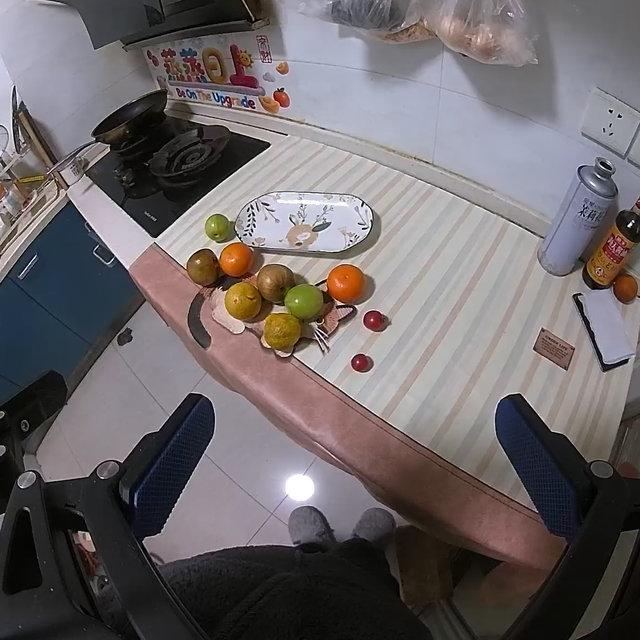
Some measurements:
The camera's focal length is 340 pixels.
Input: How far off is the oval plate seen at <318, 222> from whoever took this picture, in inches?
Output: Estimated at 25.8 in.
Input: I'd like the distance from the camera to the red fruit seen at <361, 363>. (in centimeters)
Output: It's about 48.9 cm away.
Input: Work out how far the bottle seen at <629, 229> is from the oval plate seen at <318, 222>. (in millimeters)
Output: About 578 mm.
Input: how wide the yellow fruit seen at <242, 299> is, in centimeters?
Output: Close to 6.1 cm.
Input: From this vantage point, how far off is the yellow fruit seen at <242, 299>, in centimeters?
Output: Roughly 51.5 cm.
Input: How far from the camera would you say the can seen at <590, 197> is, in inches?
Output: Depth: 16.1 in.
